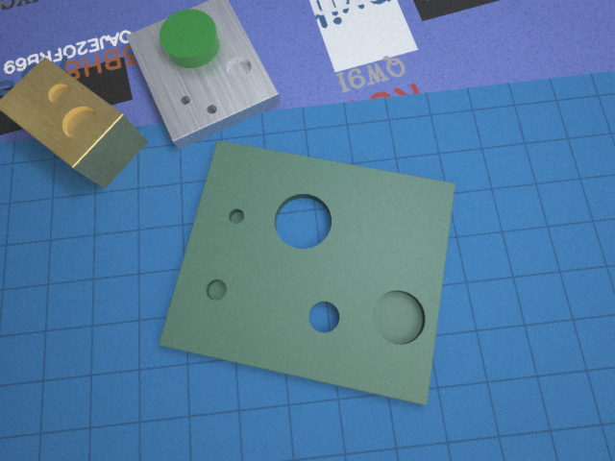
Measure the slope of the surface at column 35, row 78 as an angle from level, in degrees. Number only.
0
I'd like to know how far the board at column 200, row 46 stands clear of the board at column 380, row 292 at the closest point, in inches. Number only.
0.4
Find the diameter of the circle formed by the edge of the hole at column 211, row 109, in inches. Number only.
0.3
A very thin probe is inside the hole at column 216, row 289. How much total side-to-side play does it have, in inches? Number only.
0.5
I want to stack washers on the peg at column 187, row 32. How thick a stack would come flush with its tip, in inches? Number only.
0.4
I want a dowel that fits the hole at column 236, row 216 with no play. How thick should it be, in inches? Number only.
0.4
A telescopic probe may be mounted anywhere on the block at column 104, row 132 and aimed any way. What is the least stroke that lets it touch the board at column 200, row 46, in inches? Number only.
0.7
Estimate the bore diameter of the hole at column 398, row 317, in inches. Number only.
1.2
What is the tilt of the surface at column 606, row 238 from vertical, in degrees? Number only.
90
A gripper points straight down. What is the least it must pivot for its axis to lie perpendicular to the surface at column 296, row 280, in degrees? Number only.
0
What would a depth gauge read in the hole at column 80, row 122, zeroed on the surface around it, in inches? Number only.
0.2
